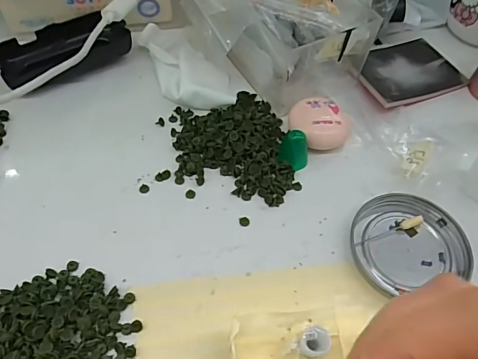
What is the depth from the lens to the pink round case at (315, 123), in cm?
33.0
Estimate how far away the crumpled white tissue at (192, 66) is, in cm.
36.9
